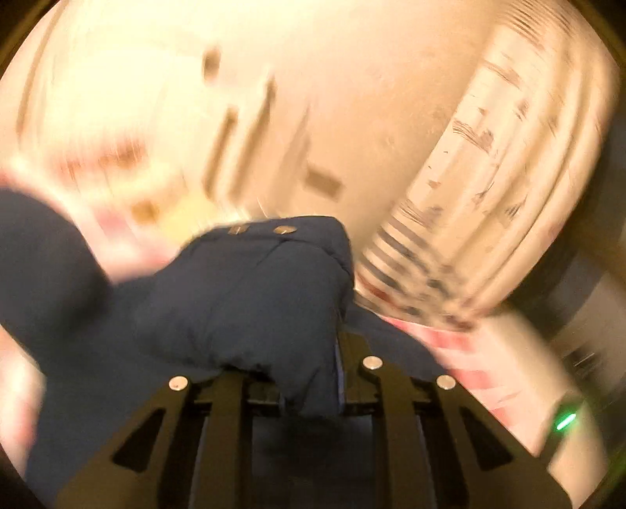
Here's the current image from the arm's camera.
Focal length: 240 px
[request] whether the spot at (188, 167) is farther from the viewer than the spot at (316, 327)
Yes or no?
[reply] yes
[request] Distance of the spot at (392, 127) from the lens? (in centimetres)
[reply] 90.2 cm
[request] Which is further off, the spot at (326, 52) or the jacket located at (258, 298)?
[reply] the spot at (326, 52)
